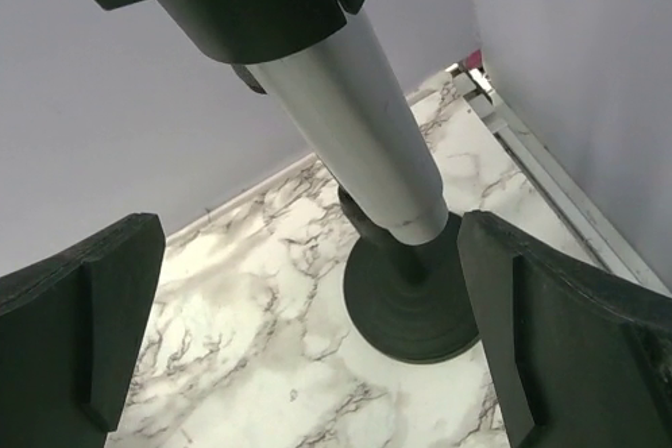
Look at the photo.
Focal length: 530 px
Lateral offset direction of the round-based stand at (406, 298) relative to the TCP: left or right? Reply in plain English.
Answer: For alignment with the round-based stand at (406, 298), the direction of travel is right.
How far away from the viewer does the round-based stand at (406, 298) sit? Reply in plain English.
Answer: The range from the camera to the round-based stand at (406, 298) is 36.2 cm.
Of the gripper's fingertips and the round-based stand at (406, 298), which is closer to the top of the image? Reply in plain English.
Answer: The gripper's fingertips are closer to the top edge than the round-based stand at (406, 298).
